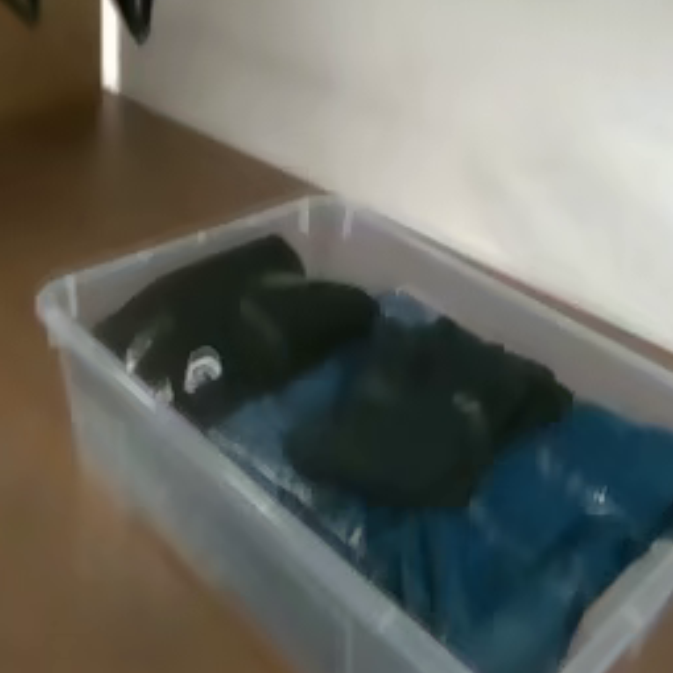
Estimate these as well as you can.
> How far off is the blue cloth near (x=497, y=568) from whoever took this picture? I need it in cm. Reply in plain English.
The estimated depth of the blue cloth near (x=497, y=568) from the camera is 44.4 cm.
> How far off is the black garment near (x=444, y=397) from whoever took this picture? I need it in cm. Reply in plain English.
The estimated depth of the black garment near (x=444, y=397) from the camera is 51.0 cm.
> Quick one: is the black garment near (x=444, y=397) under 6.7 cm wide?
no
